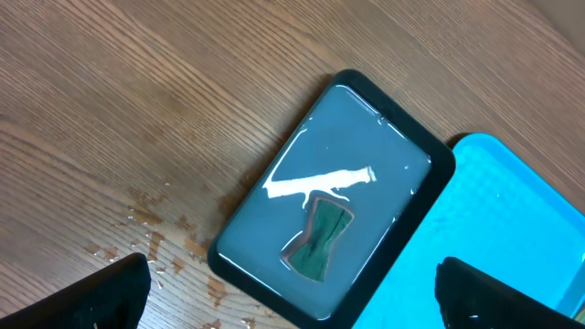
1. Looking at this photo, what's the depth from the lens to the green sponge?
34.3 centimetres.
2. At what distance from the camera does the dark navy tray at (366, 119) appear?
37.1 centimetres.
